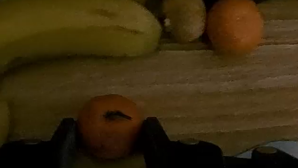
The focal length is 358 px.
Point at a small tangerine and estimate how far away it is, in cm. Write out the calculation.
Position in the image: (111, 126)
Opposite edges: (96, 158), (118, 95)
Size in pixels = √((118 - 96)² + (158 - 95)²) = 67 px
Real size ≈ 2.8 cm
Distance = focal length · real size / size in pixels = 358 · 2.8 / 67 = 15.0 cm
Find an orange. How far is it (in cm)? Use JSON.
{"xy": [235, 24], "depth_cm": 17.6}
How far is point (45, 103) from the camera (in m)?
0.179
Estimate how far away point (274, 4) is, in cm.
21.1
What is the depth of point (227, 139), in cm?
16.5
